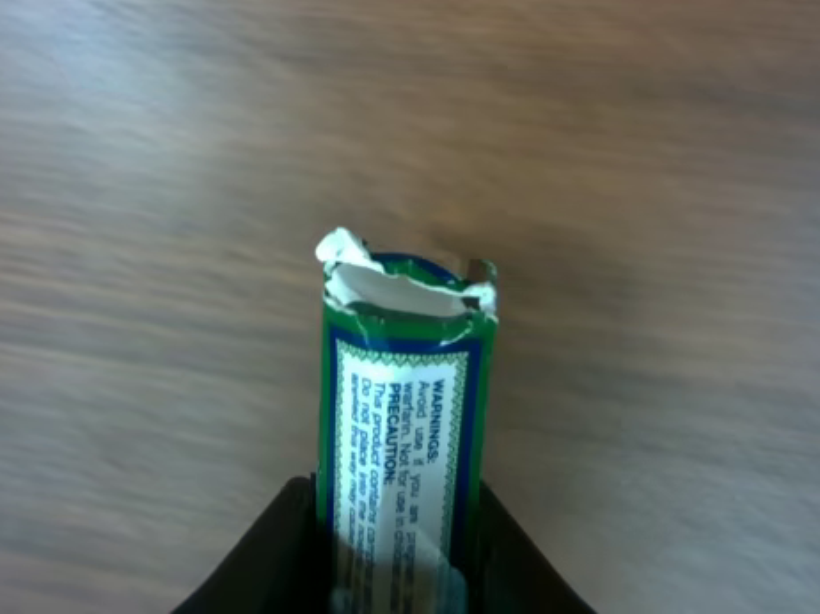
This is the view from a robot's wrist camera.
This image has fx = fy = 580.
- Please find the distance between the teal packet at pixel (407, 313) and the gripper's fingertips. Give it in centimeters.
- Estimated at 4.3 centimeters.
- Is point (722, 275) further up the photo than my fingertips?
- Yes.
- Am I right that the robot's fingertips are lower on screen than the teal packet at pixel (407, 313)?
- Yes.
